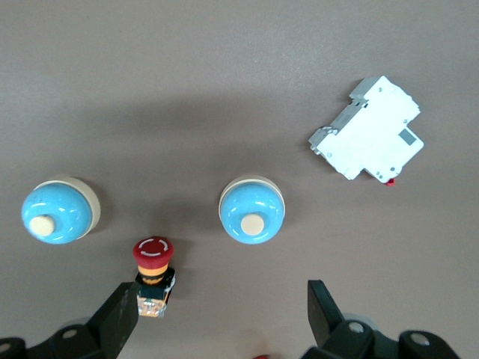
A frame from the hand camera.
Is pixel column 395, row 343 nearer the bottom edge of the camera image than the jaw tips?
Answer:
Yes.
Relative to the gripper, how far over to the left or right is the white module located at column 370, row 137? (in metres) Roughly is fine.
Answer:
Should be 0.11 meters right.
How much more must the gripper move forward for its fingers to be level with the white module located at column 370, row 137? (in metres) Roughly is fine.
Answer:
0.08 meters along the approach axis.
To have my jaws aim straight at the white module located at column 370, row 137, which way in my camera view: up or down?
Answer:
Shift up.
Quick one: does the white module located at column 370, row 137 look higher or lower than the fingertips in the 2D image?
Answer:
The white module located at column 370, row 137 is higher in the 2D image.
